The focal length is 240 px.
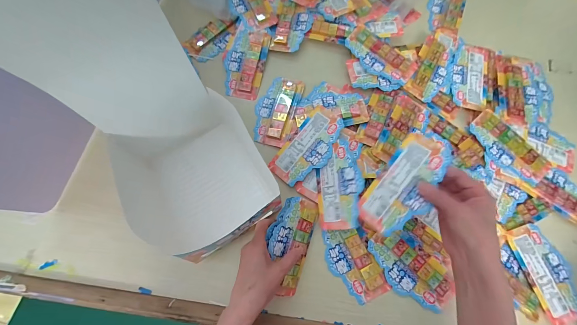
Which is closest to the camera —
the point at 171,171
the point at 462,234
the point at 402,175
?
the point at 462,234

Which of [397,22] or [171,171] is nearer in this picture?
[171,171]

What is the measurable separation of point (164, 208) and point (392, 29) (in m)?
0.55

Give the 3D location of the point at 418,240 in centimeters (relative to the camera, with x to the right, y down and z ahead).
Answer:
(21.5, 12.9, 40.0)

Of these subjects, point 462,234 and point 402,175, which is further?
point 402,175

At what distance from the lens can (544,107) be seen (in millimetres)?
467

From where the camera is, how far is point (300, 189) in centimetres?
42.4

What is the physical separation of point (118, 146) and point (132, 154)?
0.077 feet

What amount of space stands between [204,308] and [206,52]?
0.47 metres

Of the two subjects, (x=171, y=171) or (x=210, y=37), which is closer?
(x=171, y=171)

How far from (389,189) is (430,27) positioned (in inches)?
16.26

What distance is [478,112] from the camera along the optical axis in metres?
0.47

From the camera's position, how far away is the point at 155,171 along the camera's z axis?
383mm

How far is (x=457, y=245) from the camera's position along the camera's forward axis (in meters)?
0.29

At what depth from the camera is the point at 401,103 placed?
45.9cm

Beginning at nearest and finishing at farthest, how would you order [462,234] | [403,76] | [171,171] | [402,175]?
[462,234], [402,175], [171,171], [403,76]

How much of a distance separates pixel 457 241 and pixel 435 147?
0.406 feet

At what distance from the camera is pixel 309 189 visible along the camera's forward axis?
42.1cm

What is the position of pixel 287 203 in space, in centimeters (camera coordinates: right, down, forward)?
(-0.2, 6.5, 38.4)

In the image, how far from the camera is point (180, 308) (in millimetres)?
363

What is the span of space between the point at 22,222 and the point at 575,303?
0.87m

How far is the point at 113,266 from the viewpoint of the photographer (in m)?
0.39

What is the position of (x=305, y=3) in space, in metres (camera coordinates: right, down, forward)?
(0.035, -0.328, 0.502)
